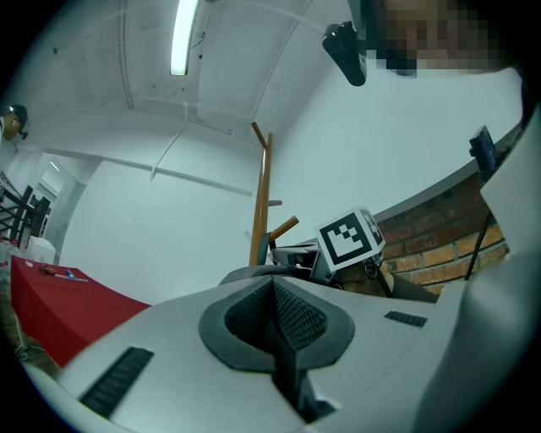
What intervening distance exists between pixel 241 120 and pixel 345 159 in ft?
5.92

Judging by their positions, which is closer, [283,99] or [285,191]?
[285,191]

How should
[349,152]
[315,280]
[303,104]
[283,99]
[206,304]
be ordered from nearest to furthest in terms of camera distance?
[206,304] → [315,280] → [349,152] → [303,104] → [283,99]

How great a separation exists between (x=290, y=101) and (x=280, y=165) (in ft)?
2.88

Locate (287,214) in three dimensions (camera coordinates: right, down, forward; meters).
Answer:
(0.115, 0.003, 0.974)

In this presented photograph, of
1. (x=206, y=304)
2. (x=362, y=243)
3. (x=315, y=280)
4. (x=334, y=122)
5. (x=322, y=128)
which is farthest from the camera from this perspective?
(x=322, y=128)

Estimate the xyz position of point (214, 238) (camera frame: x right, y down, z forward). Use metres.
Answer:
(-0.580, 0.248, 1.181)

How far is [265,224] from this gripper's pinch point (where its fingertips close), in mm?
183

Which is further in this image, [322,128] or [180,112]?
[180,112]

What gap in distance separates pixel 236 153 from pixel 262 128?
0.55m

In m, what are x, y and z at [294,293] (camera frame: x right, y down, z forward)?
(0.014, 0.053, 0.076)

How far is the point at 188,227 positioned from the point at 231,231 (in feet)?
1.41

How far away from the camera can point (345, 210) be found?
18.95 inches

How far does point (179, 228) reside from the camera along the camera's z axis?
107.8cm

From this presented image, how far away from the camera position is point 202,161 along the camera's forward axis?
1402mm

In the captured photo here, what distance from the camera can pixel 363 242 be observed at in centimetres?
12.9

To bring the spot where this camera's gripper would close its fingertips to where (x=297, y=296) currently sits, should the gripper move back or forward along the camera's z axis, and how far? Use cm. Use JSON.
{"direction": "back", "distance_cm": 3.7}

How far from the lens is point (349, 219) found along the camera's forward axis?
0.14m

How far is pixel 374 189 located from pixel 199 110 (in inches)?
90.77

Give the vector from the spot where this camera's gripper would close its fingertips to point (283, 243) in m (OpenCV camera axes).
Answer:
(0.071, 0.169, 0.814)

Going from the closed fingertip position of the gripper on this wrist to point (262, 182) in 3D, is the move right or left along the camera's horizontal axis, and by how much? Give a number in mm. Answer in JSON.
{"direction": "left", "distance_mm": 36}

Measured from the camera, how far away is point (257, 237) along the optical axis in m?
0.27

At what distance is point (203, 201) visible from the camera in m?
1.27

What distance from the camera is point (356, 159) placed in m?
0.46

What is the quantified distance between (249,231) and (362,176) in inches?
45.14

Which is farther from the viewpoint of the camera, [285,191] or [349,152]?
[285,191]

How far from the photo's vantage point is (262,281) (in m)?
0.10
